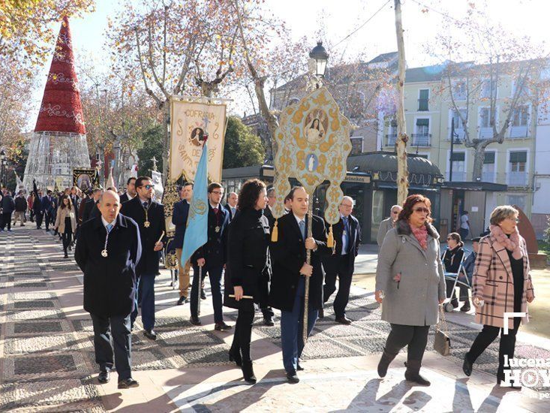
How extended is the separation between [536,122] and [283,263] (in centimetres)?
4145

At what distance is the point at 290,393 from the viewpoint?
508 centimetres

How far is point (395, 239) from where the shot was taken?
5209 mm

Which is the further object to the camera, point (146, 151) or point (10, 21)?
point (146, 151)

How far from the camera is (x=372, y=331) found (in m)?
7.76

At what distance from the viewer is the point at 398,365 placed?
616 centimetres

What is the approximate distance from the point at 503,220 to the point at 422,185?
2052cm

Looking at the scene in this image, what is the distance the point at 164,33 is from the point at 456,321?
48.7 feet

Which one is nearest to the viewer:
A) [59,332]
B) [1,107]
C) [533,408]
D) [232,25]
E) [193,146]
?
[533,408]

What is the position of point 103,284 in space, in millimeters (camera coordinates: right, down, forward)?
(-1460, 666, 5003)

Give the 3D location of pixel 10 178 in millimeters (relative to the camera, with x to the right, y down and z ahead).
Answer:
(-31745, -3382, 70510)

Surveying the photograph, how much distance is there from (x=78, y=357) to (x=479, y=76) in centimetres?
3621

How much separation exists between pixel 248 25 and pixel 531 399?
1429cm

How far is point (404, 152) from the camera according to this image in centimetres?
1214

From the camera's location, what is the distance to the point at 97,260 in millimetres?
5017

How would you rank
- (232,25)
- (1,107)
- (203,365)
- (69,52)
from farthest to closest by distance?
(1,107)
(69,52)
(232,25)
(203,365)

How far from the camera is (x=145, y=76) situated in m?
20.4

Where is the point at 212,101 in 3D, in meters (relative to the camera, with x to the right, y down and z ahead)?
(-1.07, -1.80, 10.16)

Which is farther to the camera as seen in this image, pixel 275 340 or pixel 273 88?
pixel 273 88

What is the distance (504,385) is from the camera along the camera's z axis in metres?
5.51

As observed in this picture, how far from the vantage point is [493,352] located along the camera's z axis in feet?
22.5

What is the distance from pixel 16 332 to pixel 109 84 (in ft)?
110
